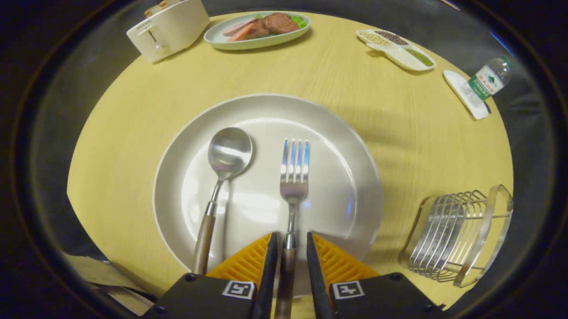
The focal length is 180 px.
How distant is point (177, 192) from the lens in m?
0.156

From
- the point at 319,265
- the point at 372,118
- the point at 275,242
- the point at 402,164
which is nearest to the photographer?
the point at 319,265

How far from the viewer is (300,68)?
223mm

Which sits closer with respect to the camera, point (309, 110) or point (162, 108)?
point (309, 110)

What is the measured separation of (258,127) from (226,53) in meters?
0.209

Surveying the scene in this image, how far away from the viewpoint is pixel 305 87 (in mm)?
209

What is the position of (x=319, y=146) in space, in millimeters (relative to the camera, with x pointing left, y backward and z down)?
(-34, -167, -14)

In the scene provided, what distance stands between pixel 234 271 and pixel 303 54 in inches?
12.51

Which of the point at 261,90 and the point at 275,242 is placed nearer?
the point at 275,242

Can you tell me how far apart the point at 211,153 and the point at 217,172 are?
24 mm

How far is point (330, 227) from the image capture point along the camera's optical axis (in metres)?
0.144

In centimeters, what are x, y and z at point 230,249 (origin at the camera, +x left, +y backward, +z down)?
(5.4, -14.4, 9.7)

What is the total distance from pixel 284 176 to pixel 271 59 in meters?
0.210

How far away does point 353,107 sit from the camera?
19.6 cm

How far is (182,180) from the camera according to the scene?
0.161 metres

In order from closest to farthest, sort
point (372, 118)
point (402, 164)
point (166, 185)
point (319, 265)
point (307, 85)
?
point (319, 265)
point (166, 185)
point (402, 164)
point (372, 118)
point (307, 85)

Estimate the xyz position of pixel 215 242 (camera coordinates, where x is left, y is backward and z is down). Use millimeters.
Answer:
(69, -146, 91)

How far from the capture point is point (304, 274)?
122mm

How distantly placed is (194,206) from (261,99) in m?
0.139

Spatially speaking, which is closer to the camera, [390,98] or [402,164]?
[402,164]

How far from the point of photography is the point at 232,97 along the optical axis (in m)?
0.209

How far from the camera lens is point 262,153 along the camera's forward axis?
6.76 inches

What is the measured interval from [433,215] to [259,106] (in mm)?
216
